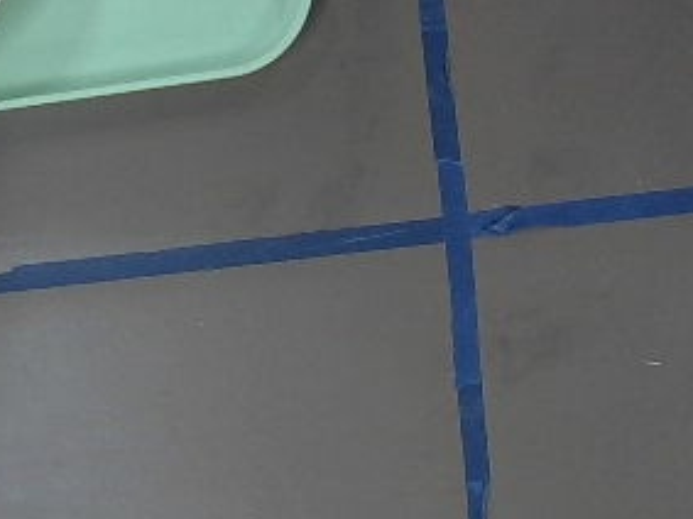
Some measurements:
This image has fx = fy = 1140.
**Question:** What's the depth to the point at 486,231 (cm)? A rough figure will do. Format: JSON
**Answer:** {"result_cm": 45}

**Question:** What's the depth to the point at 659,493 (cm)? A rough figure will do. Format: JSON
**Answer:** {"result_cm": 46}

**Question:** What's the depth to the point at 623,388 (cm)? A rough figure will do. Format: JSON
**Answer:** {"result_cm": 46}

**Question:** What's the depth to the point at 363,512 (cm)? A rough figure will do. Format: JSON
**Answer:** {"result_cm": 46}

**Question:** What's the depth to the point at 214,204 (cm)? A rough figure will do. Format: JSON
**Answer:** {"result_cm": 44}

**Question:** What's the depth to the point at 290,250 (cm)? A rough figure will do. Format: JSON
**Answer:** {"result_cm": 45}

